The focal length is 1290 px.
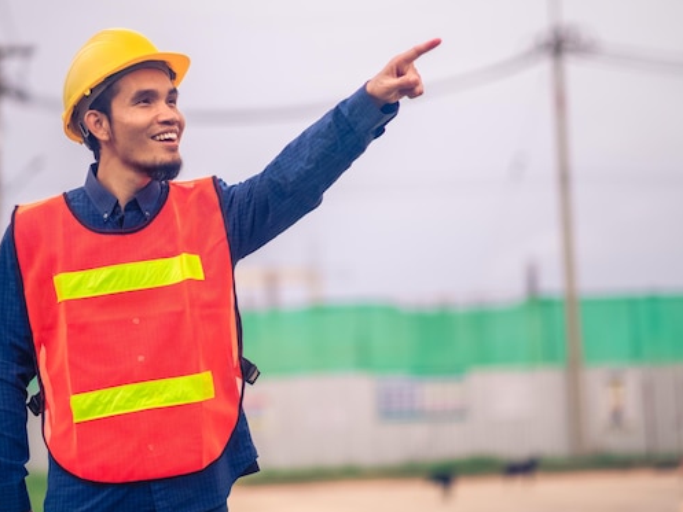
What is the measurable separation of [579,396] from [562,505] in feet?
30.8

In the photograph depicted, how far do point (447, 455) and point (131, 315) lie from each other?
21.0 m

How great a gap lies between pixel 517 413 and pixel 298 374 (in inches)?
163

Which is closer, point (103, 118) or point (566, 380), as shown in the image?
point (103, 118)

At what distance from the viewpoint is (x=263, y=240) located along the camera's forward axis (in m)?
3.27

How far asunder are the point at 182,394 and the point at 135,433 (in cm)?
14

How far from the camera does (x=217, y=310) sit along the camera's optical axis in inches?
124

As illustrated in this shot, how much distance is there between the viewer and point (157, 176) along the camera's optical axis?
322 cm

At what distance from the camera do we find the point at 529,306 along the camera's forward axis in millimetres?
24331

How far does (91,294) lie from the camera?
310 centimetres

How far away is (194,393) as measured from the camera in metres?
3.05

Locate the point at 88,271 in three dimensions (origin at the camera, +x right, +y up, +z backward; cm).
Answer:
(-61, -4, -312)

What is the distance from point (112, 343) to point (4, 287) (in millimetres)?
341

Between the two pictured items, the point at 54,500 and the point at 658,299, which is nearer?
the point at 54,500

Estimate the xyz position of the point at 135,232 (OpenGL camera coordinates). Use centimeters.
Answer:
(-51, 6, -316)

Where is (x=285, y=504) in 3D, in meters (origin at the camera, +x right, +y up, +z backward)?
(-0.72, -3.18, -16.48)

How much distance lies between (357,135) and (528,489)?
1533 centimetres

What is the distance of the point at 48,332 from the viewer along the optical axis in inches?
125

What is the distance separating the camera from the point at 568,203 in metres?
24.6

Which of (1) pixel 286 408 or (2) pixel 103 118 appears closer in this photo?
(2) pixel 103 118

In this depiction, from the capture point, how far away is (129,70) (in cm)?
328
